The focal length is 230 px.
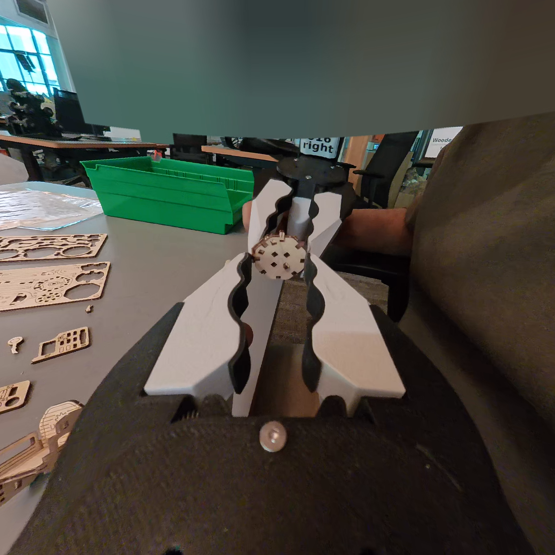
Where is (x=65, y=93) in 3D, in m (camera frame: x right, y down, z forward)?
(-2.032, -1.768, 2.234)

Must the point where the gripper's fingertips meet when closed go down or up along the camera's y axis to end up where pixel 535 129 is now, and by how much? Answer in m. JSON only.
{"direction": "up", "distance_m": 0.075}

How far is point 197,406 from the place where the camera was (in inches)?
2.54

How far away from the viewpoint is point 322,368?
69mm

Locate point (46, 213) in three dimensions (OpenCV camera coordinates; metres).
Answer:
(-0.459, -0.128, 0.463)

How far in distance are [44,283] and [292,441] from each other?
0.363m

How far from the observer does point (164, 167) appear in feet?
2.012

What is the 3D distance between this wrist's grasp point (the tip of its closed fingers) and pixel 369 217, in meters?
0.262

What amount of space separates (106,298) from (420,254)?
0.345 m

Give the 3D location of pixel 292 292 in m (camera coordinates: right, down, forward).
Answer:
(0.105, 0.103, 1.648)

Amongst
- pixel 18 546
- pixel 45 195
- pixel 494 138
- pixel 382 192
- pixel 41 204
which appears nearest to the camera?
pixel 18 546

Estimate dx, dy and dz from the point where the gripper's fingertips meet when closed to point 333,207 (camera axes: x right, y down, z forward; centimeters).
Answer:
(4.8, -4.6, 4.8)

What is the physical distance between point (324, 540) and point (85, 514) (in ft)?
0.133

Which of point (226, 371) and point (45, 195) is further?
point (45, 195)

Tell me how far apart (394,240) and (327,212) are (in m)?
0.213

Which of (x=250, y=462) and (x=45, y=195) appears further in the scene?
(x=45, y=195)

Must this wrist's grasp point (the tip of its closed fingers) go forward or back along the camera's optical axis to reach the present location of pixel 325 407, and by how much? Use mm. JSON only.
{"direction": "back", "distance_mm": 94}

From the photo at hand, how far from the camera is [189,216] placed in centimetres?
46.2

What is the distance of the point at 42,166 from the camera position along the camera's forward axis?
2487mm

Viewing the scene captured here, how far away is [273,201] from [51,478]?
0.189 m

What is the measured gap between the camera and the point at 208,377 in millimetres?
66

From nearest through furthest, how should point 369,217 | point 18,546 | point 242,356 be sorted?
point 18,546 → point 242,356 → point 369,217

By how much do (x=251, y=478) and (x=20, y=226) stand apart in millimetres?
578

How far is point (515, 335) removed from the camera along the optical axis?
0.122 meters

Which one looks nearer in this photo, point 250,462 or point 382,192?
point 250,462

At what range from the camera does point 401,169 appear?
3.411 metres

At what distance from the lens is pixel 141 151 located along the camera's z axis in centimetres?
262.3
